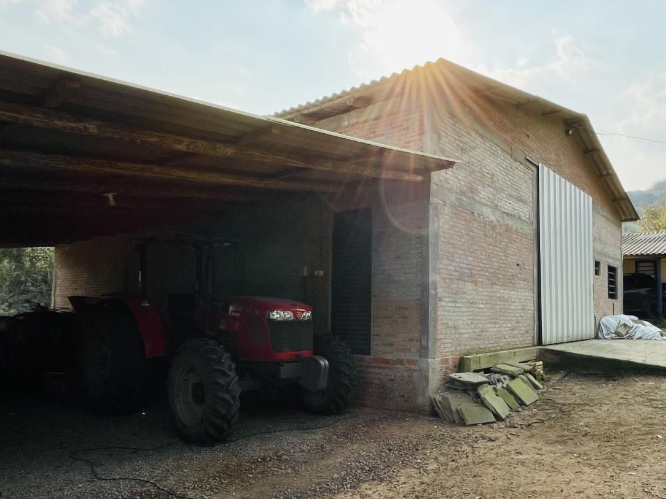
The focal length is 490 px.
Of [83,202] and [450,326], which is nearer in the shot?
[450,326]

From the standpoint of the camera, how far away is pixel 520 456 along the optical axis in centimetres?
451

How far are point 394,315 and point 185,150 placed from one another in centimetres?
339

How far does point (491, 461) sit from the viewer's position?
4.44 metres

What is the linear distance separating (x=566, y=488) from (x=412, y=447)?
1.75 m

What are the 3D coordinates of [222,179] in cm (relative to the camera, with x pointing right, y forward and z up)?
(-119, 620, 78)

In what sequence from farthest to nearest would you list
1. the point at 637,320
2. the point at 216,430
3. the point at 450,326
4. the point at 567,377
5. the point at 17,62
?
the point at 637,320 > the point at 567,377 > the point at 450,326 > the point at 216,430 > the point at 17,62

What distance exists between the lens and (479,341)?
727 centimetres

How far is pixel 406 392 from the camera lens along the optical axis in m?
6.42

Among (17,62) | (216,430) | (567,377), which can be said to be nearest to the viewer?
(17,62)

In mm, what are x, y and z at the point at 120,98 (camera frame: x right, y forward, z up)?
(-1415, 3930, 1035)

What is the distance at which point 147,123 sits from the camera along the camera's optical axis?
4.63m

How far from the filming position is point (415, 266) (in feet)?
21.7

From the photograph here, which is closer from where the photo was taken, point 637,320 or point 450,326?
point 450,326

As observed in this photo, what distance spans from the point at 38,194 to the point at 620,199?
14.1m

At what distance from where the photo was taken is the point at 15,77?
358 centimetres

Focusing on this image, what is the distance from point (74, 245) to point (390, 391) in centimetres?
1134

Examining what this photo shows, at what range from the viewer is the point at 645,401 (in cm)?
605

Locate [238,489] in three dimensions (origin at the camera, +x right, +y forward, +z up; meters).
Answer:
(-0.73, 4.14, -2.00)

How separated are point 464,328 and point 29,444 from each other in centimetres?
529

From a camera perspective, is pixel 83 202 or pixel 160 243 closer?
pixel 160 243

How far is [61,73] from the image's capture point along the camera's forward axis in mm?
3426

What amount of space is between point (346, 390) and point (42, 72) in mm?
4487
